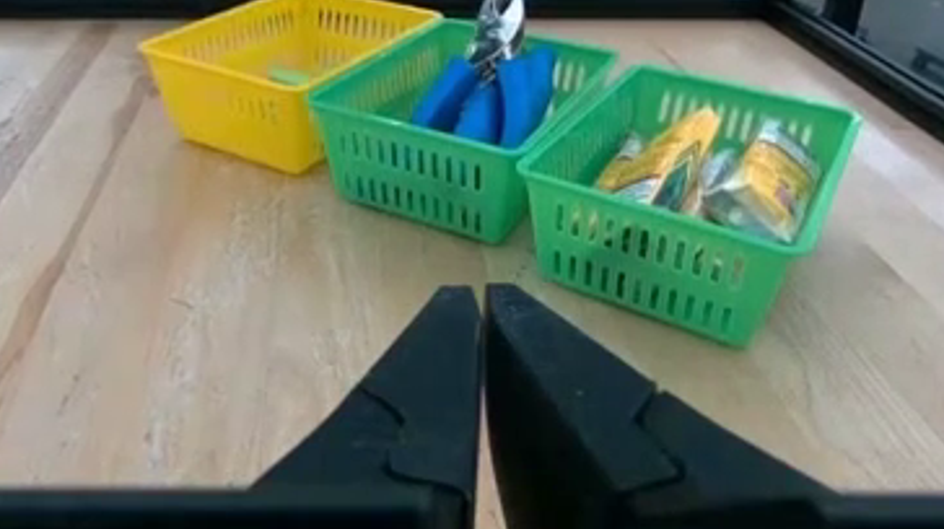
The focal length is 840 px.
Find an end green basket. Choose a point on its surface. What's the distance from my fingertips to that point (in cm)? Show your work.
Where the fingertips would meet: pixel (478, 318), depth: about 10.9 cm
End green basket: pixel (688, 270), depth: about 32.0 cm
Ahead = object depth - fingertip depth = 32.0 - 10.9 = 21.1 cm
Right of the fingertips: about 10.1 cm
Down from the fingertips: about 1.8 cm
Distance = sqrt(ahead^2 + right^2 + down^2) = sqrt(21.1^2 + 10.1^2 + 1.8^2) = 23.5 cm
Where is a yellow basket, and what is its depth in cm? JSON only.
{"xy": [302, 50], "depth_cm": 57.1}
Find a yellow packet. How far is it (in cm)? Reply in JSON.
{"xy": [654, 169], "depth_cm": 35.1}
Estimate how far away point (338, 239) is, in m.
0.40
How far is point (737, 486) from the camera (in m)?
0.06
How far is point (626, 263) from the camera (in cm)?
33.7
